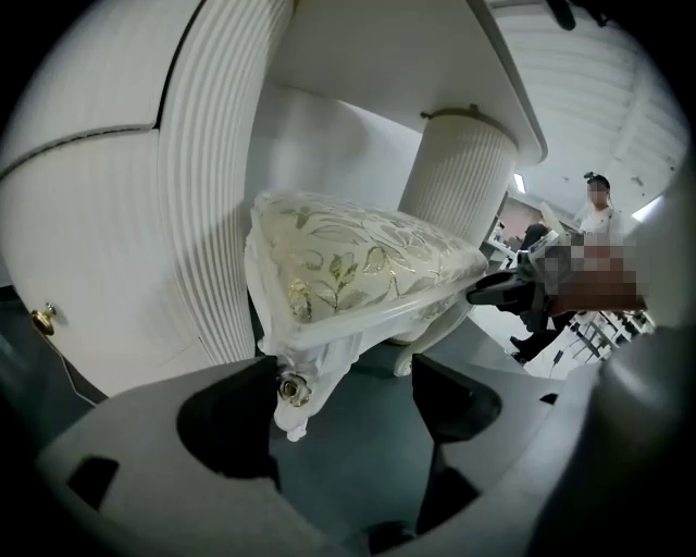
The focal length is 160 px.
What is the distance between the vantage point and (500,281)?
0.26 metres

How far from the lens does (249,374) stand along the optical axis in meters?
0.08

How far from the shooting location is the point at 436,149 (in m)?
0.34

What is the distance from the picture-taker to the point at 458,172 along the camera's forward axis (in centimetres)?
32.9
